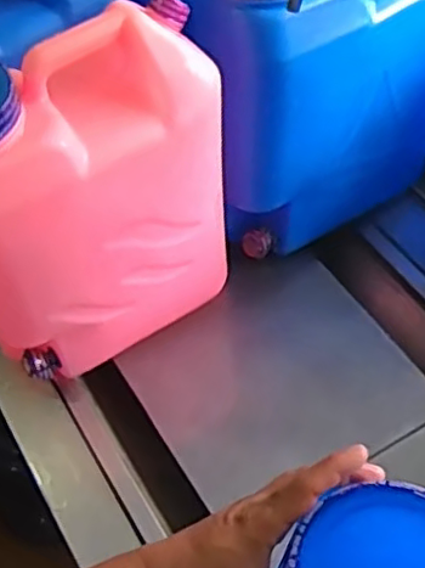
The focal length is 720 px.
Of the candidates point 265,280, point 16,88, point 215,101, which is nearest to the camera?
point 16,88

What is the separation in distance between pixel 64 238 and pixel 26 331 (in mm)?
179

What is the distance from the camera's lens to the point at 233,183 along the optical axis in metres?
0.897

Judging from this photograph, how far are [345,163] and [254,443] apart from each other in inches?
14.55

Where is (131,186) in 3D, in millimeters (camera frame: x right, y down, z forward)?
(-82, -97, 733)

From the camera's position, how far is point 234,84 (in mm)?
817

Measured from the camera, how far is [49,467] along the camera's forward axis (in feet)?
2.869

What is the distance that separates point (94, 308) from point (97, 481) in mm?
217

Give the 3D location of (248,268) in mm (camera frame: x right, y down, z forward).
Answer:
(49, -21, 1017)

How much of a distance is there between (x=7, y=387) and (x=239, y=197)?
390mm

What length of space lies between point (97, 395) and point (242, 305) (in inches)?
9.36

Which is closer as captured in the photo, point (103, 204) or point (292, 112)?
point (103, 204)

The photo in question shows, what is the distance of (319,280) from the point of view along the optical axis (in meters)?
1.030

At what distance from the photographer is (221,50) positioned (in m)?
0.803

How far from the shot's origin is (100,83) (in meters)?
0.714

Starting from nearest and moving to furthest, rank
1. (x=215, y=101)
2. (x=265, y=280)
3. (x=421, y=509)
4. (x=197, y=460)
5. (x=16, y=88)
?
(x=421, y=509) → (x=16, y=88) → (x=215, y=101) → (x=197, y=460) → (x=265, y=280)

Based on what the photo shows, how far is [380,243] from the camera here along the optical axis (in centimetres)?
106.1

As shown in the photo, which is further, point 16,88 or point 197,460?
point 197,460

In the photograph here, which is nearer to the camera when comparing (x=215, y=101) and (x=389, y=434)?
(x=215, y=101)

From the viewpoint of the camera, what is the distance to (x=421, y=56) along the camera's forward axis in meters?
0.875

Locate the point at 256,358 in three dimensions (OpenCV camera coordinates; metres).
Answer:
(0.059, 0.100, 0.966)

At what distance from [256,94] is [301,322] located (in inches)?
12.96

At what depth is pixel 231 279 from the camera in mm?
1010
